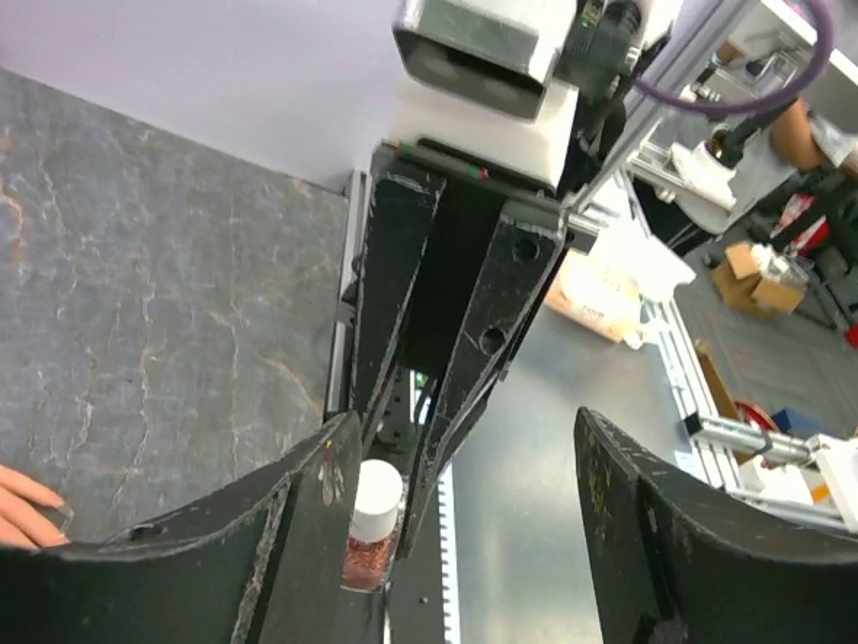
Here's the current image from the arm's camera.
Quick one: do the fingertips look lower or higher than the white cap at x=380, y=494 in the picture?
higher
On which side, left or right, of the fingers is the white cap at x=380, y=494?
left
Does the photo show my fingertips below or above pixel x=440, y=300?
below
